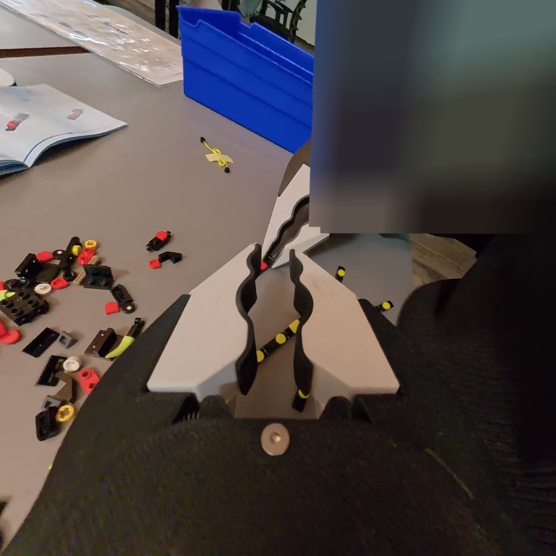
Along the camera's viewing axis, the spot at pixel 42,384 is 13.4 cm out.
In camera coordinates, the spot at pixel 263,407 has a depth of 17.0 cm.
The range from the camera to the spot at pixel 521,382 is 17.1 cm.
The spot at pixel 69,191 is at a depth of 21.7 cm.
The Euclidean distance from the spot at pixel 303,69 to the spot at pixel 146,13 measures 383.9 cm.
The depth of the spot at pixel 32,10 is 38.2 cm.
The distance between the lens and the spot at pixel 303,69 is 48.2 cm.
The 3D distance between the spot at pixel 69,191 and the spot at pixel 32,10 comes to 43.7 cm.
